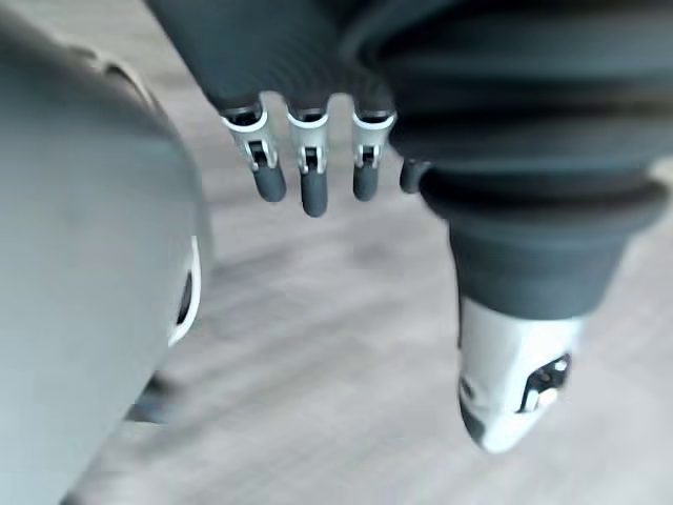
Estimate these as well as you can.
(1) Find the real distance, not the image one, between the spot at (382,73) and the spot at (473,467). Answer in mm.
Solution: Best guess: 866 millimeters.
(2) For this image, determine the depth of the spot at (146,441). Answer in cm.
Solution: The camera is 47 centimeters from the spot at (146,441).
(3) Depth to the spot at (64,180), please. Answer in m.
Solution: That's 0.12 meters.
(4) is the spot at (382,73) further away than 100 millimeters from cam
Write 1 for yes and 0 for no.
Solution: 0
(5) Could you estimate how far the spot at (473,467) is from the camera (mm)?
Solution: I'd say 715 millimeters.
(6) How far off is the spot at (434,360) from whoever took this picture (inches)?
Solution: Its depth is about 27 inches.
